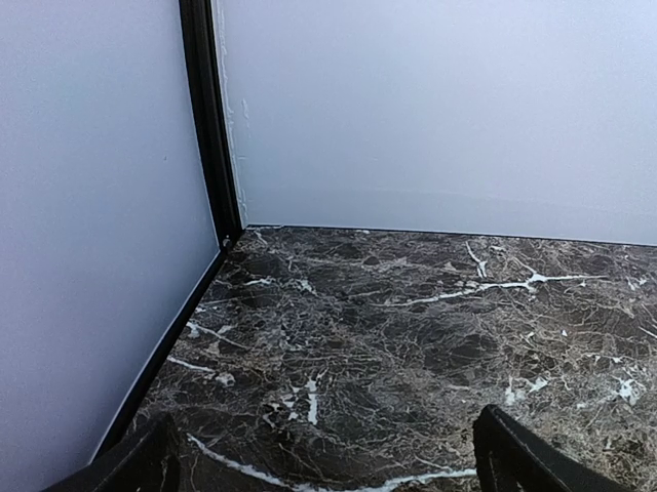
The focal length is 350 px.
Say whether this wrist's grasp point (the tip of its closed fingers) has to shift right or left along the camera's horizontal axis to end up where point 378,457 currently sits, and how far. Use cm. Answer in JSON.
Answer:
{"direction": "right", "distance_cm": 3.5}

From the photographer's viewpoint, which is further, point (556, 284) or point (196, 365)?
point (556, 284)

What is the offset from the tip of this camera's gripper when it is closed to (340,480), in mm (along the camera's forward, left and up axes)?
(92, -10, -89)

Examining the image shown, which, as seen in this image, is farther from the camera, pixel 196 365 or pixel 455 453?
pixel 196 365

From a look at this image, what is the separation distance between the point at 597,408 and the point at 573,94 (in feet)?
1.157

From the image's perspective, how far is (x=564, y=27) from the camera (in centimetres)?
28.7

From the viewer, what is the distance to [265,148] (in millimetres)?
439

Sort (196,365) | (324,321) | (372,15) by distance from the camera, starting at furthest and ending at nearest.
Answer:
1. (372,15)
2. (324,321)
3. (196,365)

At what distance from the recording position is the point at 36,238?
185 mm

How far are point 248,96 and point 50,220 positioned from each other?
287mm

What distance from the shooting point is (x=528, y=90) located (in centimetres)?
34.0

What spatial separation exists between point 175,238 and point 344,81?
10.37 inches

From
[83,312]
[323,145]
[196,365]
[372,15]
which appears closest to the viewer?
[83,312]

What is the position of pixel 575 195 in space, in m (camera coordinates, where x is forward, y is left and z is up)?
(0.391, -0.349, 0.071)

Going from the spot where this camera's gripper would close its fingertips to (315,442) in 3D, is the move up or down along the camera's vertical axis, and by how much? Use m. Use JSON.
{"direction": "down", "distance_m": 0.074}

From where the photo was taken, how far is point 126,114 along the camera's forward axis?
27.8cm

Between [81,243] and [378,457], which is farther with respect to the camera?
[81,243]

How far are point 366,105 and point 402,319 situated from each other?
0.811 feet

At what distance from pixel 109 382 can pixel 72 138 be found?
20.1 centimetres

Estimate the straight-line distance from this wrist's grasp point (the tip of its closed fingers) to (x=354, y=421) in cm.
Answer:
14.5

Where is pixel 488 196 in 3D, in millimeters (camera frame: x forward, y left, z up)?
(418, -218, 66)

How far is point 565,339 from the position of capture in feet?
0.843

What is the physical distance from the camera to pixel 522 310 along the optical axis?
0.974ft

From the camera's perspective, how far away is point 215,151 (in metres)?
0.426

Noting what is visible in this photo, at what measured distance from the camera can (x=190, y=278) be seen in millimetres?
393

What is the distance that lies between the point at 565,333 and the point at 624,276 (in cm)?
16.3

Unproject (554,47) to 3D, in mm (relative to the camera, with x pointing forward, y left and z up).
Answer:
(303, -276, 235)
